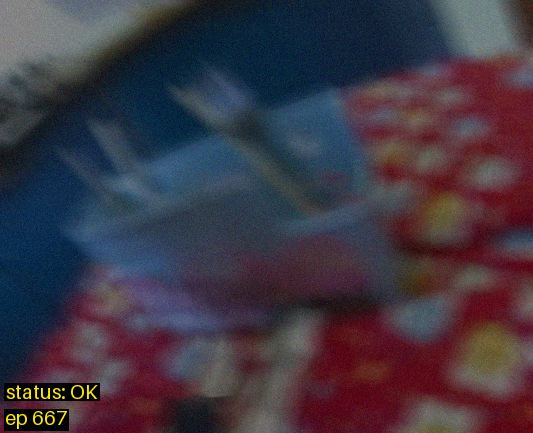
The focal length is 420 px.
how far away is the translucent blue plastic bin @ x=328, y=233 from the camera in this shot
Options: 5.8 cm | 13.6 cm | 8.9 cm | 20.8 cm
20.8 cm

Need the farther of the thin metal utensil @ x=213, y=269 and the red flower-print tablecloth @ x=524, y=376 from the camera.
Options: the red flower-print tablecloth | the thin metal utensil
the thin metal utensil

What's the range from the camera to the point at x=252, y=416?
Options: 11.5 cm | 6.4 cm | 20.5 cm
20.5 cm

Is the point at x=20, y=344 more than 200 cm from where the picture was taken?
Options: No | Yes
No

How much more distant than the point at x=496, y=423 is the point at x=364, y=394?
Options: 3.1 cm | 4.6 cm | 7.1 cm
4.6 cm

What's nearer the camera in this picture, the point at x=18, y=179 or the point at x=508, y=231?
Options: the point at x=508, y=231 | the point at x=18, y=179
the point at x=508, y=231

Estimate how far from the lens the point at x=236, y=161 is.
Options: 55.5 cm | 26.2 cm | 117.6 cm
26.2 cm

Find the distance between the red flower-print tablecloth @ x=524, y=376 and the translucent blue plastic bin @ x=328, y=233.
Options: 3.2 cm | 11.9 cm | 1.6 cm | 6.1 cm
11.9 cm

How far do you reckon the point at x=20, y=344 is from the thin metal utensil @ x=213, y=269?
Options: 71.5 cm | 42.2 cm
71.5 cm

